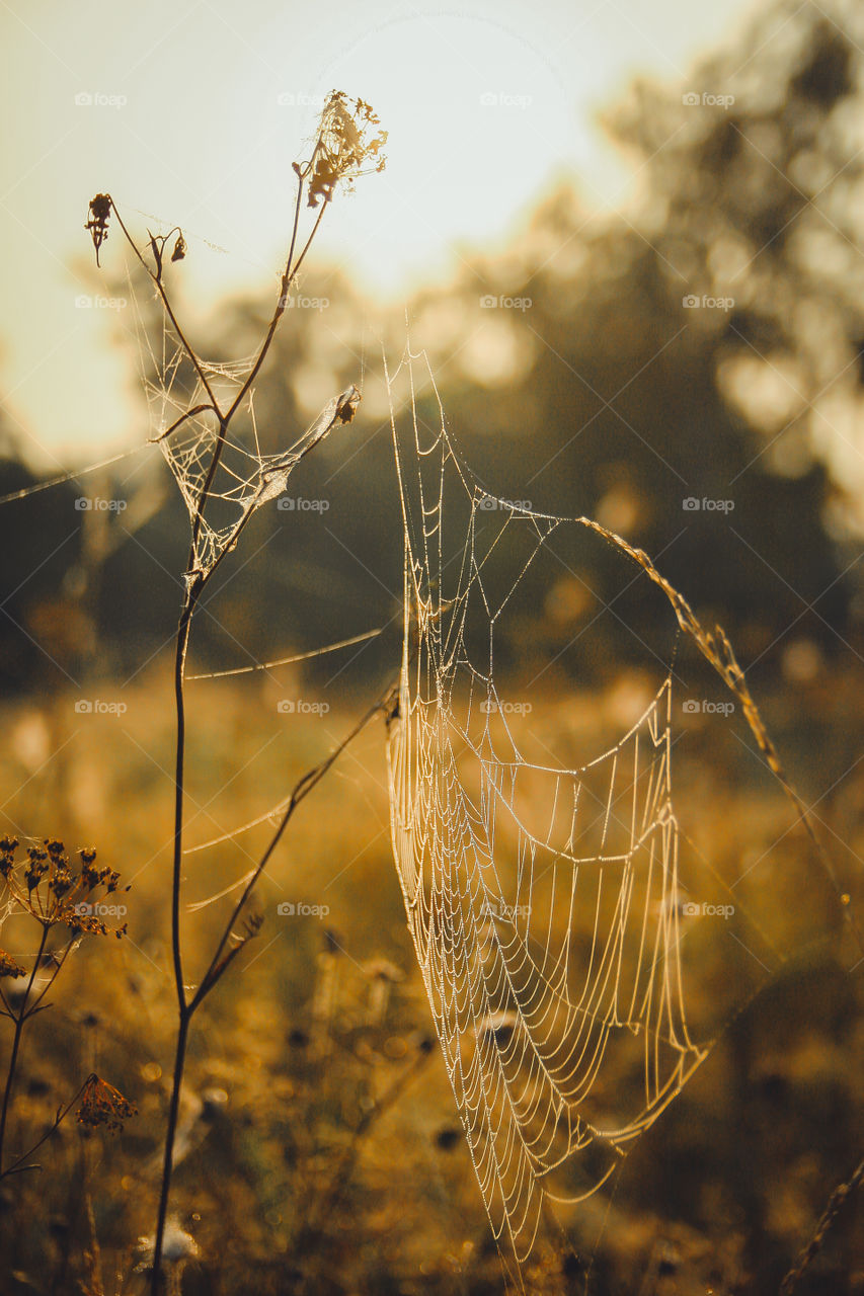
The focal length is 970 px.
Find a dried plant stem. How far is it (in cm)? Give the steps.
Position in the image: (184, 644)
Edge pixels: (153, 1290), (301, 170)
Span in pixels = sqrt((301 - 153)^2 + (1290 - 170)^2) = 1130 px
Real span: about 37.7 cm
Distance from the camera = focal length * real span / span in pixels = 970 * 37.7 / 1130 = 32.4 cm
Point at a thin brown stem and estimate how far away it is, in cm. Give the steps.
Position in the image: (276, 838)
Edge pixels: (189, 1007), (389, 689)
Span in pixels = sqrt((389 - 189)^2 + (1007 - 689)^2) = 376 px
Real span: about 12.9 cm
Distance from the camera = focal length * real span / span in pixels = 970 * 12.9 / 376 = 33.3 cm
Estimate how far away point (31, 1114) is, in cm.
48.9
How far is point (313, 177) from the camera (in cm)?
31.6
